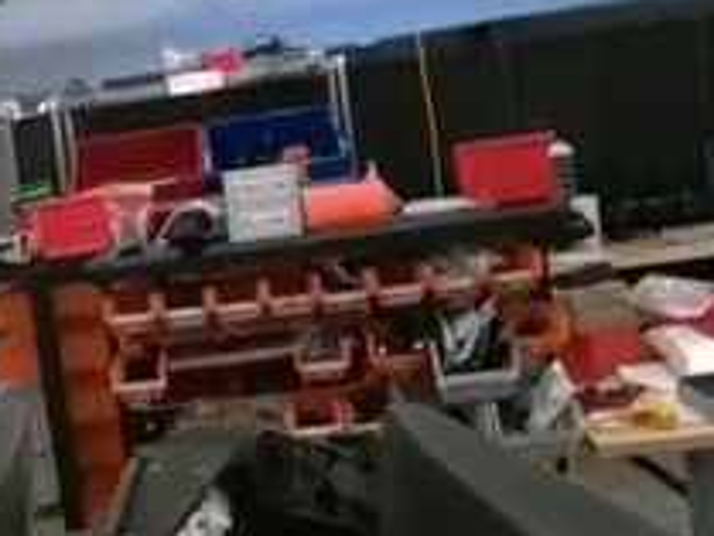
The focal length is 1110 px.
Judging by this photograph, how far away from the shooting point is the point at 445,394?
6.942ft

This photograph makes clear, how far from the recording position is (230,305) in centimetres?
213.0

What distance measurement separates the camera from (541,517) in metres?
0.083

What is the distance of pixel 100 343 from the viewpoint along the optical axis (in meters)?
2.330

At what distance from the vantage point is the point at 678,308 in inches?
103.36

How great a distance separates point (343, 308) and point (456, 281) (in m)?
0.210

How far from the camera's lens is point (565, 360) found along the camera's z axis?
2.532m

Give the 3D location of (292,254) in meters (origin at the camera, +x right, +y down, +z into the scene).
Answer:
(-0.129, -0.025, 2.102)

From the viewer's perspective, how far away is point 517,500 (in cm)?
8.7

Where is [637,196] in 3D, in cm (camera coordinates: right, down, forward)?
(105.7, -28.4, 471.2)

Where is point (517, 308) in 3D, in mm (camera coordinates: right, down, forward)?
(285, 77, 2206)

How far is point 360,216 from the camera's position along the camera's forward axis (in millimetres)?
2134

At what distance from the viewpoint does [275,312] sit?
6.996 ft
